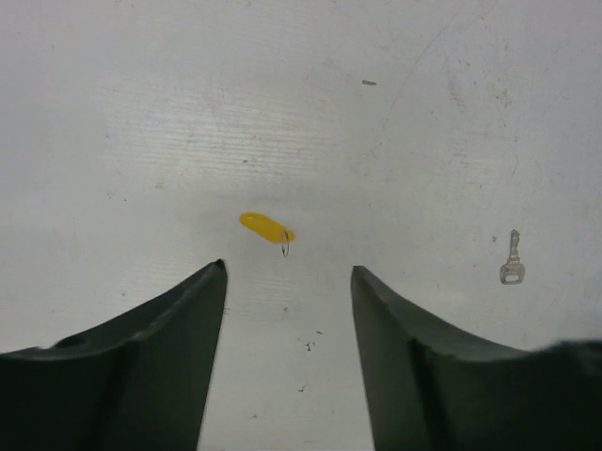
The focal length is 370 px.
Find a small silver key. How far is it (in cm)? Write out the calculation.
Location: (513, 272)
Opposite edges: (512, 230), (512, 284)
Size in pixels = 284 − 230 = 54 px
Real size ≈ 5.2 cm
Distance = focal length × real size / size in pixels = 370 × 5.2 / 54 = 35.6 cm
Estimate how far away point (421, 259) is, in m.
0.34
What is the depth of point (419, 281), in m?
0.34
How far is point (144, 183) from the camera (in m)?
0.30
